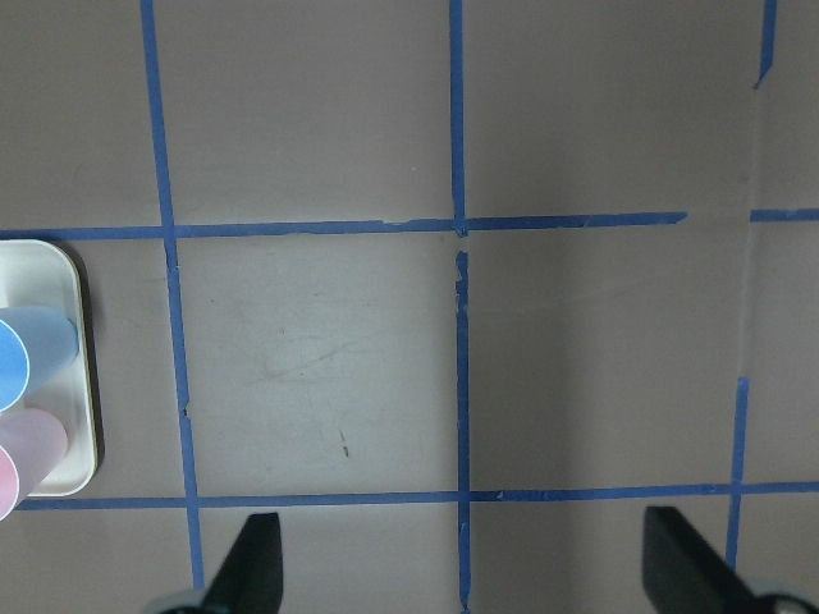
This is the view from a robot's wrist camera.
Along the hand's own axes, what displacement gets it to the cup at pixel 39,338?
303 millimetres to the left; 3 millimetres up; 301 millimetres forward
